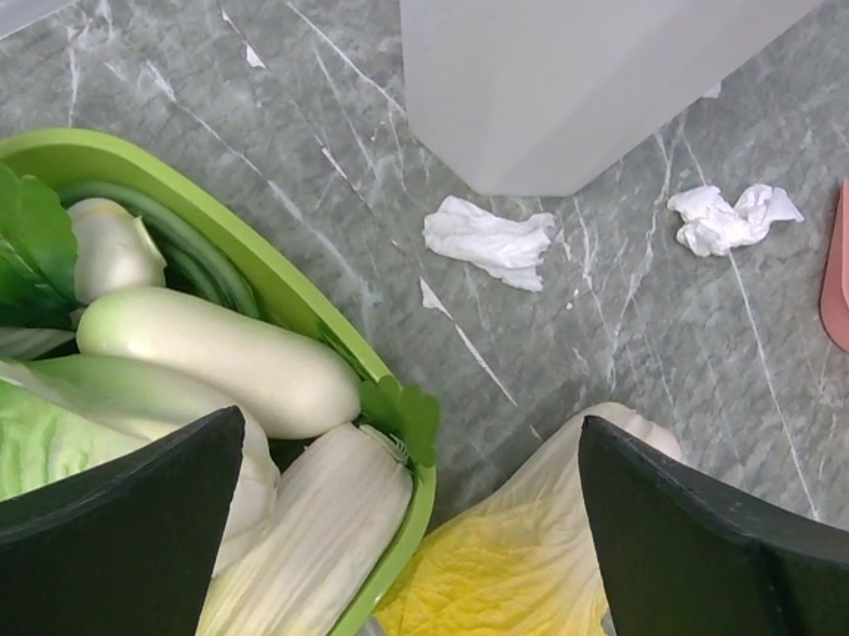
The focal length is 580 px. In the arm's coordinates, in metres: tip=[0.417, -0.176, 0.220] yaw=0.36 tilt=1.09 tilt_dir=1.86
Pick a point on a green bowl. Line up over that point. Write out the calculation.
Green bowl: at (65, 156)
Spot straight below the gripper: (389, 449)
Error right in the picture ≈ -0.161 m
Error up in the picture ≈ 0.137 m
Picture right, in the arm's axes = (cos(yaw), sin(yaw)) = (cos(0.36), sin(0.36)) = (0.936, 0.352)
Picture up, in the arm's axes = (-sin(yaw), cos(yaw)) = (-0.352, 0.936)
Move = error right × picture right + error up × picture up = -0.161 × (0.936, 0.352) + 0.137 × (-0.352, 0.936) = (-0.199, 0.072) m
New position = tip + move = (0.417, -0.176) + (-0.199, 0.072) = (0.218, -0.104) m
Length of the move = √((-0.199)² + 0.072²) = 0.212 m
Lined up to begin with (within 0.02 m)? 0.212 ≥ 0.02, so no
